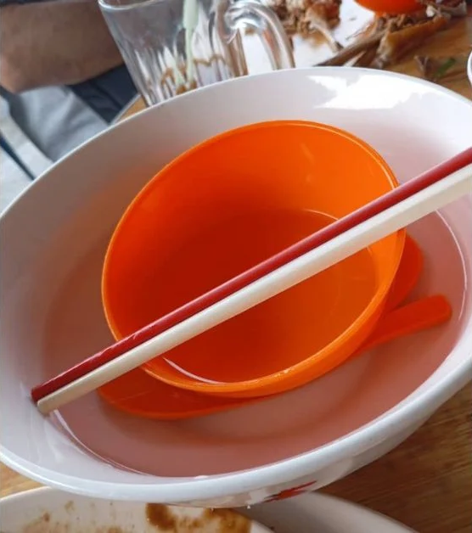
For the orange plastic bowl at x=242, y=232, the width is 122 mm.
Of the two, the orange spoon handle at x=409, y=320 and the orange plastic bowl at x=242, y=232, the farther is the orange plastic bowl.
